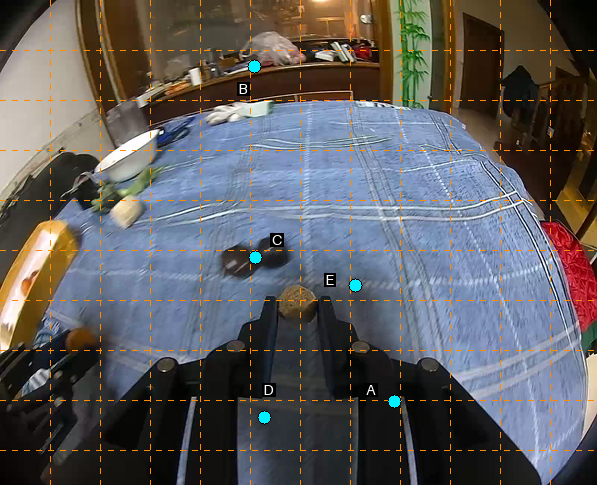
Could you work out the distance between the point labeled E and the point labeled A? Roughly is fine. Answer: They're about 107 mm apart.
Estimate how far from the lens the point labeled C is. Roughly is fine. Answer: It's 164 mm away.
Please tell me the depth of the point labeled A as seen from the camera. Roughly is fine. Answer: It's roughly 48 mm from the lens.
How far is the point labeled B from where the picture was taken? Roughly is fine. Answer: Looks like 660 mm.
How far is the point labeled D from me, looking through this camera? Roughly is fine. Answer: About 102 mm from the camera.
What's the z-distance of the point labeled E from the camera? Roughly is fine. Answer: Looks like 153 mm.
